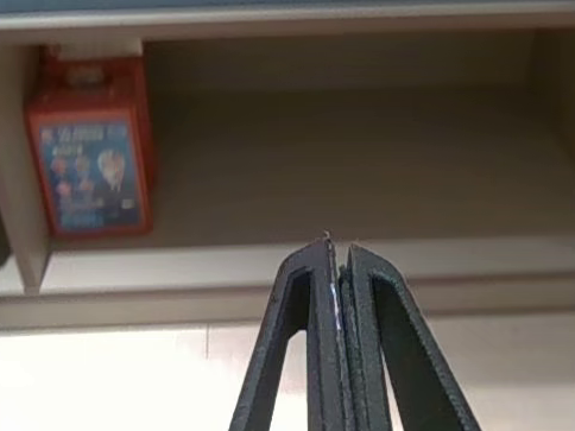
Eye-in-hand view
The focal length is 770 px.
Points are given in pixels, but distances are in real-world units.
- measured distance point x=491, y=102 to point x=358, y=6: 59.3 cm
- range to point x=132, y=16: 81.8 cm
- depth offset point x=491, y=102 relative to point x=0, y=264: 31.3 cm
